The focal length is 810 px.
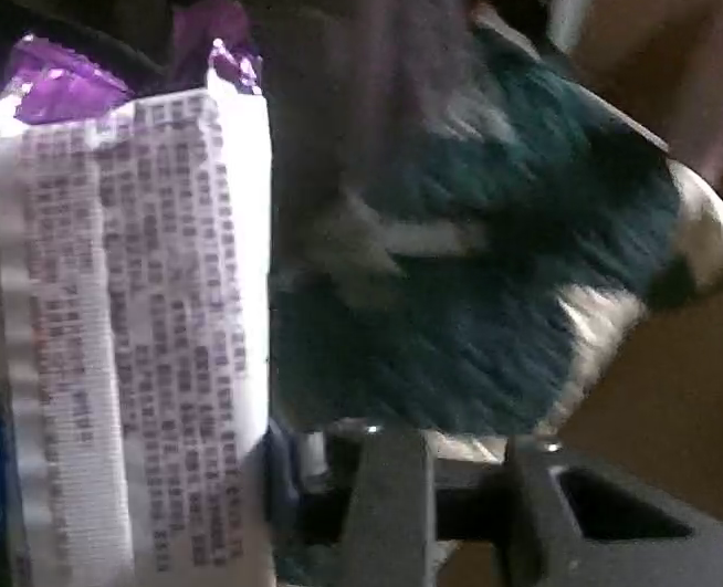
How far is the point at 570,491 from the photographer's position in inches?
3.65

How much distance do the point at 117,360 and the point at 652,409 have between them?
924mm

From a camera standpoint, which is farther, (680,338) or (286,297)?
(680,338)

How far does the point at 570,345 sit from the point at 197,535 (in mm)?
496

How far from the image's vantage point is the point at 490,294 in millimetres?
590

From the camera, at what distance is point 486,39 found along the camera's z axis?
664 mm

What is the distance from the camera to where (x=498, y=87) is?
0.651 meters

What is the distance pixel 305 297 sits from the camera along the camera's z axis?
59.4cm

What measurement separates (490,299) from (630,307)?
0.111m

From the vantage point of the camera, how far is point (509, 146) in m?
0.632

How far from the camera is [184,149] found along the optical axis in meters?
0.105

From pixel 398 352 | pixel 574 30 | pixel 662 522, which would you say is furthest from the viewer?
pixel 574 30

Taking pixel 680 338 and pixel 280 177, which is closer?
pixel 280 177

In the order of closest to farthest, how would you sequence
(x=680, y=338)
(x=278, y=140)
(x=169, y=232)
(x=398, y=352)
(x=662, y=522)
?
1. (x=662, y=522)
2. (x=169, y=232)
3. (x=278, y=140)
4. (x=398, y=352)
5. (x=680, y=338)

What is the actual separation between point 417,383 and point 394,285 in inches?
2.78

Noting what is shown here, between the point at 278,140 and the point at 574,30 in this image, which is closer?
the point at 278,140

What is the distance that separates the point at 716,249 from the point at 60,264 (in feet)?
2.289

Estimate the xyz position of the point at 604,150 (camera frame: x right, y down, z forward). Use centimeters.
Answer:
(19.5, -10.5, 62.5)

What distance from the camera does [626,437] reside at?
92.6 centimetres

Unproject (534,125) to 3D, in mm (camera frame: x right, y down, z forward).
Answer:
(141, -128, 636)

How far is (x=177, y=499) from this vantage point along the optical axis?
0.108 metres

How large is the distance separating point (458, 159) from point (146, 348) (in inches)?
21.35

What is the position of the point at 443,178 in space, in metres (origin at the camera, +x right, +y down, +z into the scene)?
(0.064, -0.085, 0.622)
